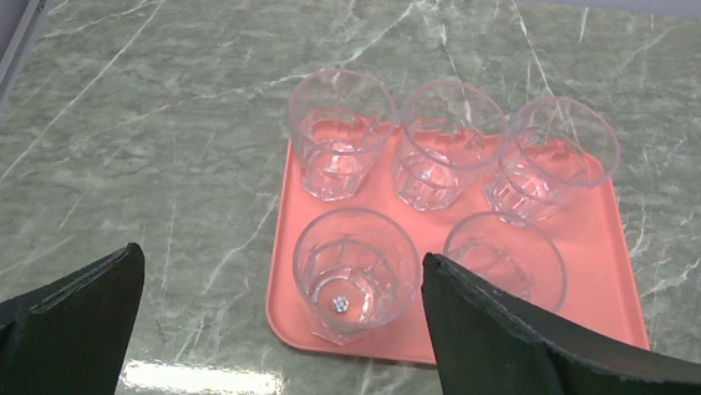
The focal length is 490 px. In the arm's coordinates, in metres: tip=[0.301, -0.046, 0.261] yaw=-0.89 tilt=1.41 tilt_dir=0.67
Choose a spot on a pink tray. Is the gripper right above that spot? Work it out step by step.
Pink tray: pixel (603, 300)
Spot straight below the gripper: (268, 393)
Gap right in the image ≈ 0.280 m
Gap up in the image ≈ 0.078 m
Image right, in the arm's axes = (cos(yaw), sin(yaw)) = (cos(-0.89), sin(-0.89)) = (0.629, -0.777)
Image up, in the arm's axes = (-sin(yaw), cos(yaw)) = (0.777, 0.629)
Move = gap right × image right + gap up × image up = 0.280 × (0.629, -0.777) + 0.078 × (0.777, 0.629) = (0.237, -0.168) m
Target = tip + move = (0.301, -0.046) + (0.237, -0.168) = (0.538, -0.214) m
Length of the move = √(0.237² + (-0.168)²) = 0.291 m
Lined up (within 0.02 m)? 0.291 ≥ 0.02, so no
